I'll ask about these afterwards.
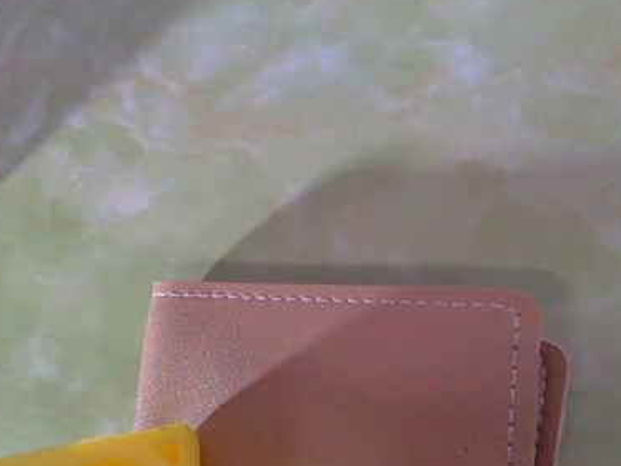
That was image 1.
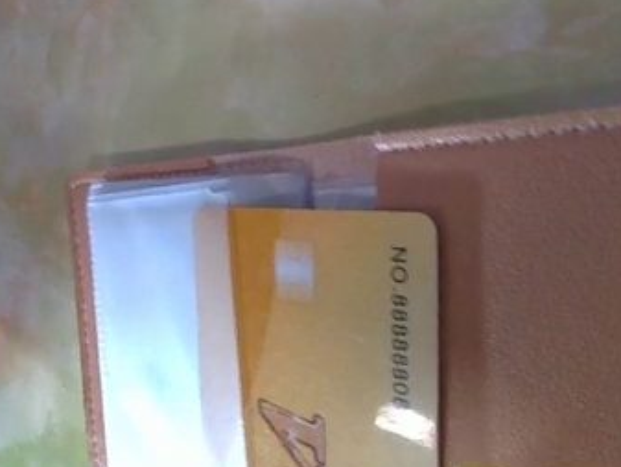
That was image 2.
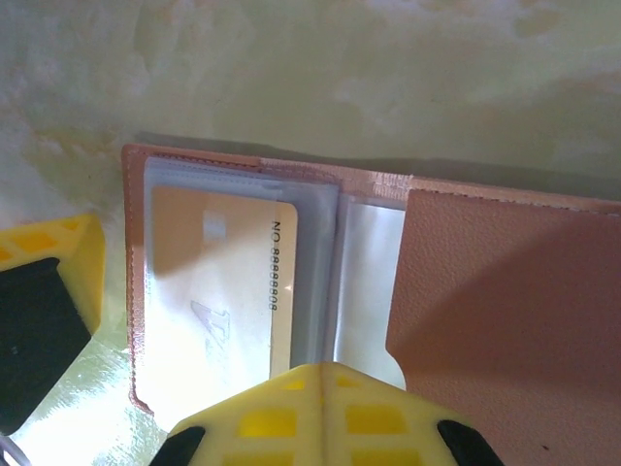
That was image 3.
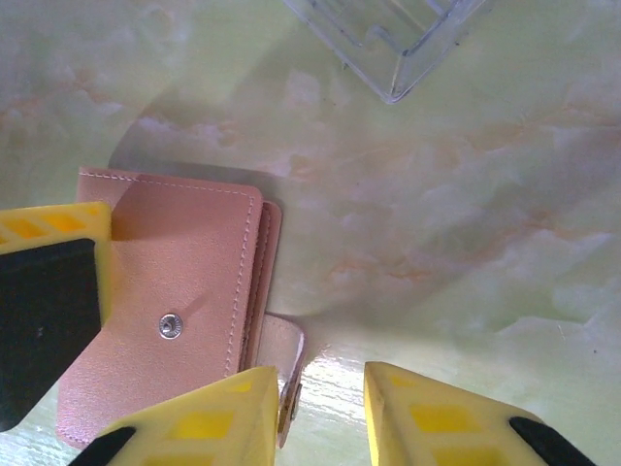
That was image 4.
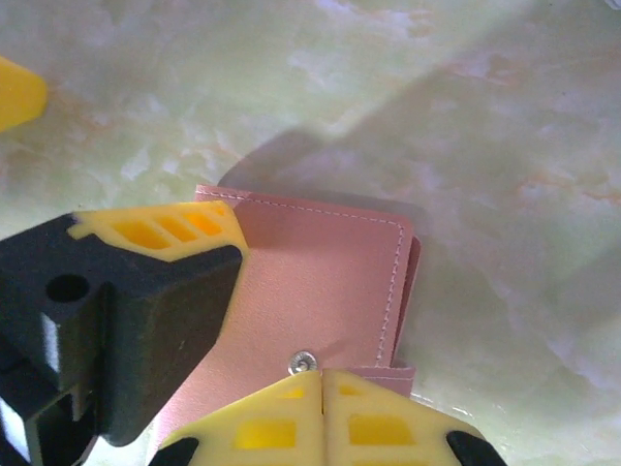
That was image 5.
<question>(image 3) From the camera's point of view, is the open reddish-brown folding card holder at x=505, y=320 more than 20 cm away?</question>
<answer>no</answer>
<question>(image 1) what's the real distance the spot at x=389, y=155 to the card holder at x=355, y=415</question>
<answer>The actual distance between the spot at x=389, y=155 and the card holder at x=355, y=415 is close to 5.1 cm.</answer>
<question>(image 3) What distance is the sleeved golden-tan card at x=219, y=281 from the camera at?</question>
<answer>Along the camera's viewing axis, the sleeved golden-tan card at x=219, y=281 is 11.3 cm out.</answer>
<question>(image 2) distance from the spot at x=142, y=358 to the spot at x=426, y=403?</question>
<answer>The spot at x=142, y=358 and the spot at x=426, y=403 are 7.2 cm apart.</answer>
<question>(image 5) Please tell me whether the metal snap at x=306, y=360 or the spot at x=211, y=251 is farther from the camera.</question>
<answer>Out of the metal snap at x=306, y=360 and the spot at x=211, y=251, the one further from the camera is the metal snap at x=306, y=360.</answer>
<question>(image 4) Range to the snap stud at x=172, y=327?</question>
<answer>The camera sees the snap stud at x=172, y=327 at a depth of 13.8 cm.</answer>
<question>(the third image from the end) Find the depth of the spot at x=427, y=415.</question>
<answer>The camera sees the spot at x=427, y=415 at a depth of 6.5 cm.</answer>
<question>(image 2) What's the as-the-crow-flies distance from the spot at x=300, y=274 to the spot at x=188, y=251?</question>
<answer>In the real scene, the spot at x=300, y=274 and the spot at x=188, y=251 are separated by 2.9 cm, point to point.</answer>
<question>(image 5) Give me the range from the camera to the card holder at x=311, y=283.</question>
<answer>Along the camera's viewing axis, the card holder at x=311, y=283 is 13.3 cm out.</answer>
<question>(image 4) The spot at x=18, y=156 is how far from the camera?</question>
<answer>The camera sees the spot at x=18, y=156 at a depth of 15.9 cm.</answer>
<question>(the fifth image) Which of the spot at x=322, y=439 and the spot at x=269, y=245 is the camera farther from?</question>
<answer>In terms of distance to the camera, between the spot at x=322, y=439 and the spot at x=269, y=245 the larger belongs to the spot at x=269, y=245.</answer>
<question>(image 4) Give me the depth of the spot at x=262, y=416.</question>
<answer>The scene depth at the spot at x=262, y=416 is 7.3 cm.</answer>
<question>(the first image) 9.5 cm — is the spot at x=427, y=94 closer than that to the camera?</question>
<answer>no</answer>
